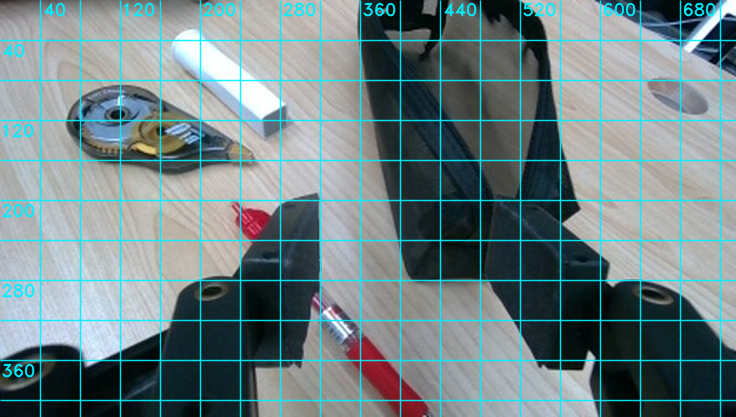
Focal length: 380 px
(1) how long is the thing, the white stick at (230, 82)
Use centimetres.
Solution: Looks like 9.1 centimeters.
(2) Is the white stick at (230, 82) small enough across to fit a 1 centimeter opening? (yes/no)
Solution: no
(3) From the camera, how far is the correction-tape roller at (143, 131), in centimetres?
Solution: That's 20.5 centimeters.
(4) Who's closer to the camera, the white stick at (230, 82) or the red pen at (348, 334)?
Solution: The red pen is closer.
